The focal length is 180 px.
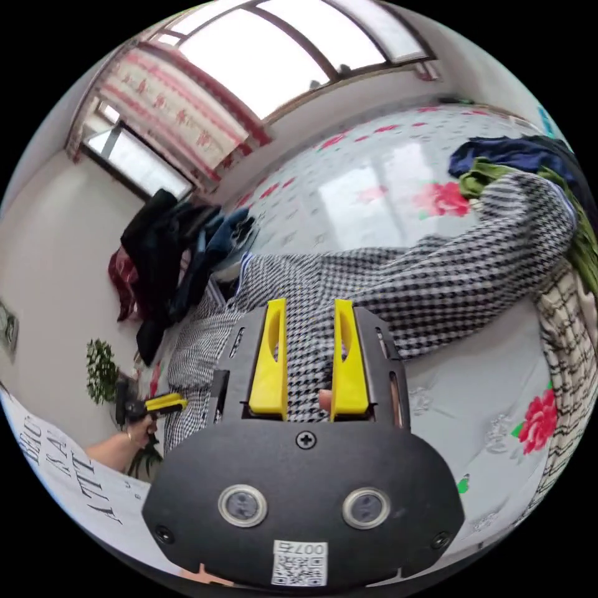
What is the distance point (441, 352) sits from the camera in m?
0.23

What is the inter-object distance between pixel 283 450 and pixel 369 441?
2.6cm

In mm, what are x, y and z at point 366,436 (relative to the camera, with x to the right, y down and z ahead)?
(20, 41, 43)

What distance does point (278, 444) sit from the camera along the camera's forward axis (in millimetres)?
43

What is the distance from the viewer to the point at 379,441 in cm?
4.1

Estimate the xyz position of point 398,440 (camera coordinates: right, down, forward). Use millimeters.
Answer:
(31, 43, 40)

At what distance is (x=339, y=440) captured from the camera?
0.04 meters

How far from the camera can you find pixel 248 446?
0.04 meters

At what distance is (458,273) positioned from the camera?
185 mm

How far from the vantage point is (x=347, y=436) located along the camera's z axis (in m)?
0.04

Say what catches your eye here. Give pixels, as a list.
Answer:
- wide window [274,56]

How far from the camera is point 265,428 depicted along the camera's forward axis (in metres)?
0.05
